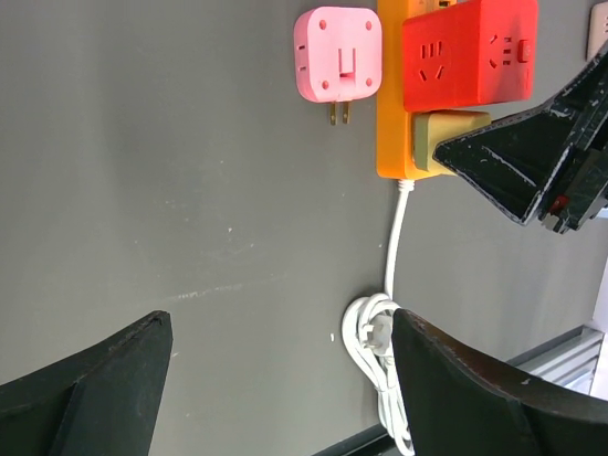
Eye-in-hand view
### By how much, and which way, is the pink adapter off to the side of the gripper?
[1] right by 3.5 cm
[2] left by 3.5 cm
[1]

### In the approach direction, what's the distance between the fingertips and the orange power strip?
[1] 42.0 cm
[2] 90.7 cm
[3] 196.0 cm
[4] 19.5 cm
[4]

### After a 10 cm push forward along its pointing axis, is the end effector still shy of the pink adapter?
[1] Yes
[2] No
[1]

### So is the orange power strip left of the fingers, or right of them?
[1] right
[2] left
[1]

